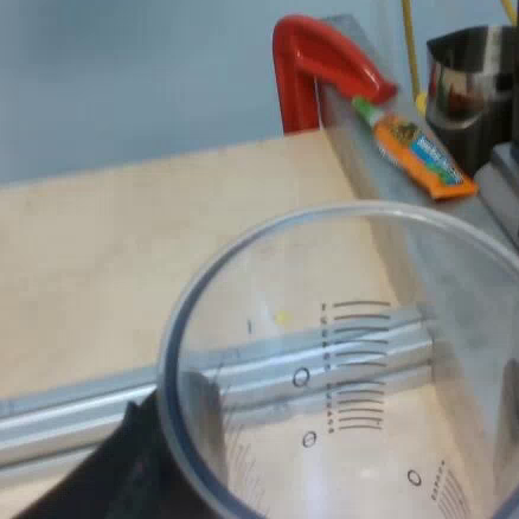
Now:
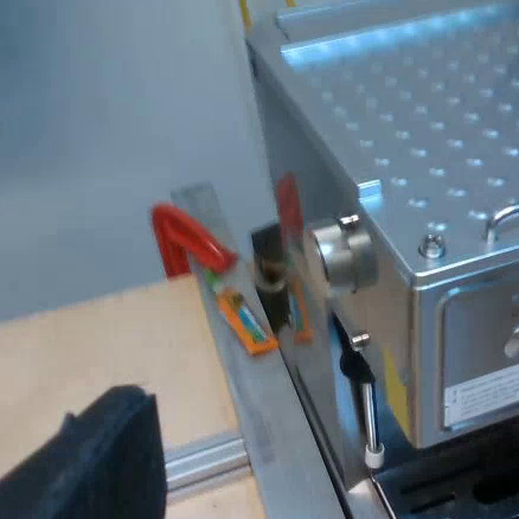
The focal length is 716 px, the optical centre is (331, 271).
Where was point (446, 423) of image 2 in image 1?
out of view
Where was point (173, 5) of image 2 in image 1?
out of view
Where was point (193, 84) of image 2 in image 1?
out of view
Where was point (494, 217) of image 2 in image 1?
out of view
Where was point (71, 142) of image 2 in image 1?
[160, 17]
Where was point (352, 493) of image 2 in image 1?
out of view
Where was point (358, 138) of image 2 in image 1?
out of view
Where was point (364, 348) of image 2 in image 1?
out of view
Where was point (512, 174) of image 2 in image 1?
out of view
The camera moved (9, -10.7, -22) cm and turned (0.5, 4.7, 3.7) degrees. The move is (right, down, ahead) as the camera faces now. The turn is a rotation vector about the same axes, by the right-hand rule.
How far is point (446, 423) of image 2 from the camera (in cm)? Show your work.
In image 1: out of view, so can't triangulate
Estimated depth: about 31.2 cm
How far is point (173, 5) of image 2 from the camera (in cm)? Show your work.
In image 1: out of view, so can't triangulate
Estimated depth: about 109.1 cm
